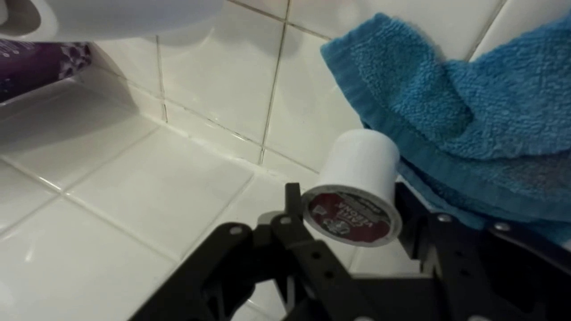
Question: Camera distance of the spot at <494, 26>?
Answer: 16.5 cm.

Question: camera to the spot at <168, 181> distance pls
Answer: 27.5 cm.

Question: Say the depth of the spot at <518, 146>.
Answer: 15.6 cm.

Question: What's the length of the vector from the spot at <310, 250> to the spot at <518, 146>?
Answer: 12.2 cm.

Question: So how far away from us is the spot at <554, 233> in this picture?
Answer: 18.8 cm.

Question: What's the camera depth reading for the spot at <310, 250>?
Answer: 9.9 cm.

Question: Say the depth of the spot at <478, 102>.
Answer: 16.2 cm.

